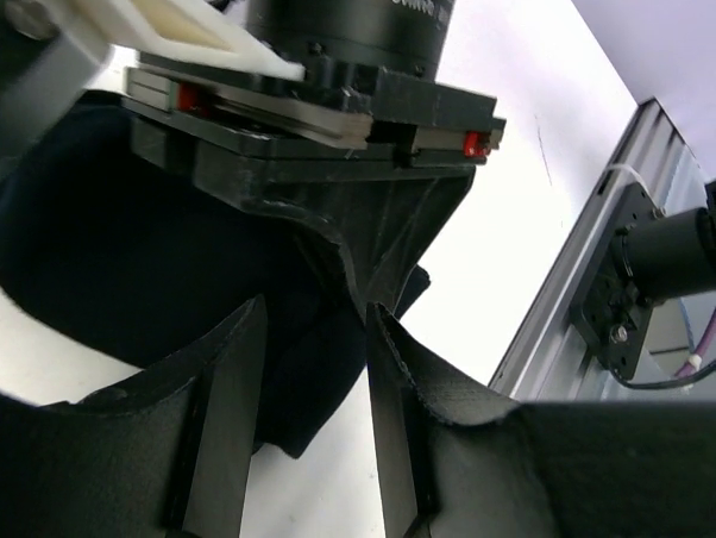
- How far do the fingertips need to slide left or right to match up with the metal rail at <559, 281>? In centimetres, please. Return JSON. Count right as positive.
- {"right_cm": 16.7}
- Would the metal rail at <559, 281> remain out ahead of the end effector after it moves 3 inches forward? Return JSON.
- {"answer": true}
